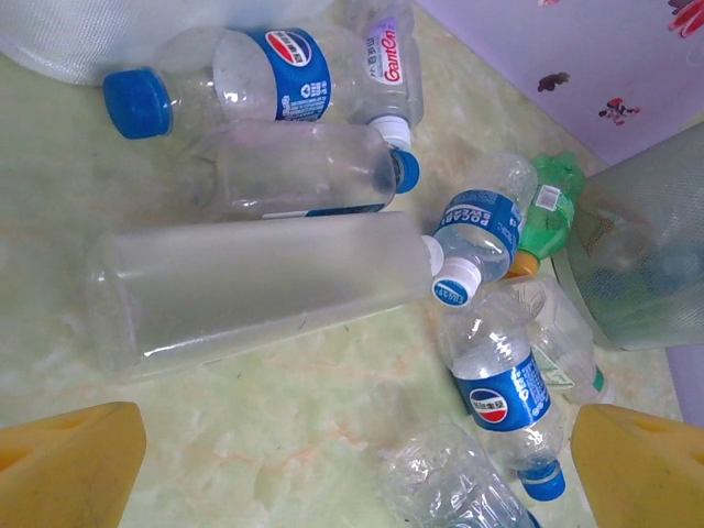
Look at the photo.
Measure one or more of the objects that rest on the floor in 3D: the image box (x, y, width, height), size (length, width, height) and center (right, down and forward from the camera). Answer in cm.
1. frosted plastic bottle: [87, 212, 354, 168], [19.1, 5.3, 5.7], [-2.8, 1.0, 22.9] cm
2. frosted plastic bottle: [176, 120, 243, 99], [15.6, 4.8, 5.5], [-2.0, -4.6, 25.8] cm

